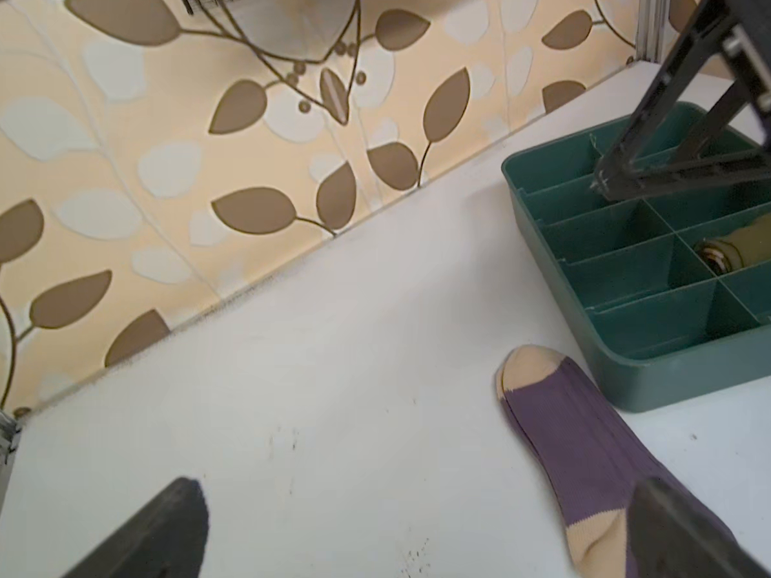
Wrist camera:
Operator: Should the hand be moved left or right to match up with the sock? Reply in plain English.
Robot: Right, that's it.
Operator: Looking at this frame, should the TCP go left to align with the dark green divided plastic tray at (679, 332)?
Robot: nope
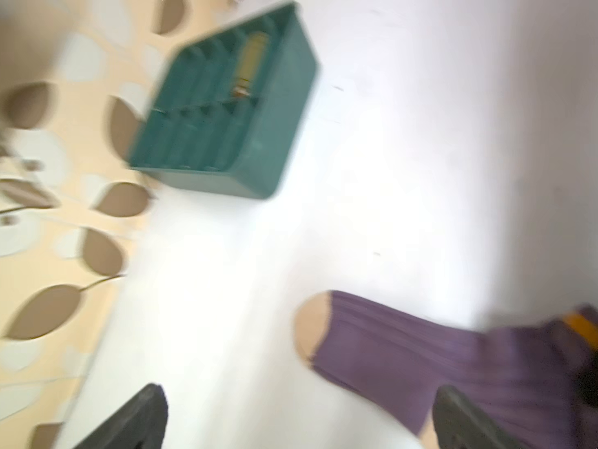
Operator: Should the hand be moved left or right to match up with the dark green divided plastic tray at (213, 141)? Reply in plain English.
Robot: Left, that's it.
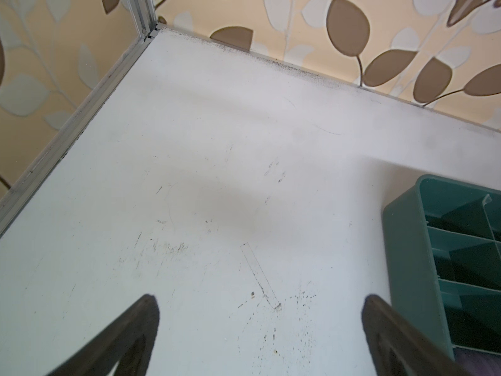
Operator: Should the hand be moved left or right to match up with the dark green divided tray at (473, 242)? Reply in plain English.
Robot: Right, that's it.
